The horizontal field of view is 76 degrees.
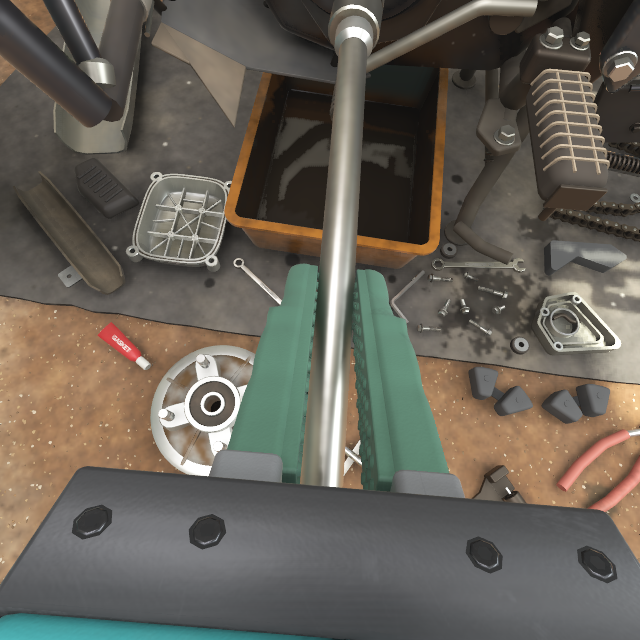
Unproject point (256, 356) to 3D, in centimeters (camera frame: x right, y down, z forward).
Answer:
(-1.6, 0.9, 10.6)

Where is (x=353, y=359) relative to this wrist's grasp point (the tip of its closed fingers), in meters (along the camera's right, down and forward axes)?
(0.035, 0.063, 0.340)

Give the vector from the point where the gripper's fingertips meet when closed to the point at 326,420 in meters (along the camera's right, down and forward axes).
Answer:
(-0.004, 0.047, -0.031)

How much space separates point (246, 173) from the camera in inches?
19.51

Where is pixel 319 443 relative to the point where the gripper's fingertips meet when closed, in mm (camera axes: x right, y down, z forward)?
(-6, 54, -34)

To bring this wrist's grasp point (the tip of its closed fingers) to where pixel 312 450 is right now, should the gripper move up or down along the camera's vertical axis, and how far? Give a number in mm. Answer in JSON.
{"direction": "down", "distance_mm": 56}

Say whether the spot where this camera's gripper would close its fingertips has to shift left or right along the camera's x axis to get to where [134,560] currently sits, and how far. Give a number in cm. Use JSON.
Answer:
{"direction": "left", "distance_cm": 2.9}

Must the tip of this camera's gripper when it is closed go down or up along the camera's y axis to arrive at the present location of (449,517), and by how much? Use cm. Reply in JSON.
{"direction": "down", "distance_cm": 4.2}

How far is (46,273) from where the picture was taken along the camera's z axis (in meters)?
0.524

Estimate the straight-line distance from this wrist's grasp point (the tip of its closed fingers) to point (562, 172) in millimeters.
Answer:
177

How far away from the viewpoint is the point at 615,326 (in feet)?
1.746

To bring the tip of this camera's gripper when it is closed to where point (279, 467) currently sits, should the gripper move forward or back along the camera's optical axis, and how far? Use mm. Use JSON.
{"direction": "back", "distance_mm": 93}

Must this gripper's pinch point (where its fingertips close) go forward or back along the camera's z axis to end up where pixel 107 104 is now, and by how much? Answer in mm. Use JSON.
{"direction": "forward", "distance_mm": 95}

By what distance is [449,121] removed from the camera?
646mm

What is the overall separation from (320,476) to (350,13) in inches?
8.49

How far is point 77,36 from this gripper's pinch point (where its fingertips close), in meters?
0.234

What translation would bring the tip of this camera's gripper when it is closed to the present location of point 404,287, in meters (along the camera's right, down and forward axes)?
(0.103, -0.028, 0.366)

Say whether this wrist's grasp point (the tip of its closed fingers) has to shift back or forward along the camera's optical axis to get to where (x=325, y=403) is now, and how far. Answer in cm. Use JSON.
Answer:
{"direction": "back", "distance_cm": 2.9}
